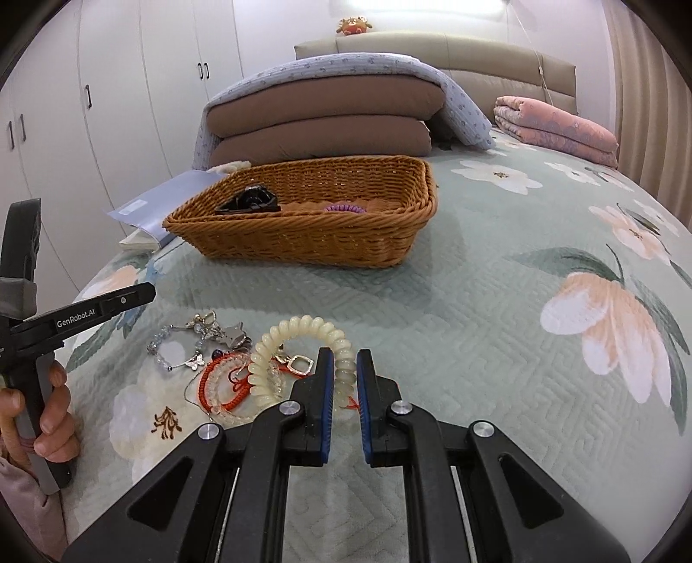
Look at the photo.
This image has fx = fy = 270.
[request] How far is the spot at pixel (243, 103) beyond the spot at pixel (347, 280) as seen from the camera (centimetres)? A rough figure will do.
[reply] Roughly 31 cm.
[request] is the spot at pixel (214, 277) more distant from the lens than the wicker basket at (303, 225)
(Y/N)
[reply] Y.
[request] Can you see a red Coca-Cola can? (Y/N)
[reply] N.
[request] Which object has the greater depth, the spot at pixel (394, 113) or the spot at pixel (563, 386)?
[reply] The spot at pixel (394, 113).
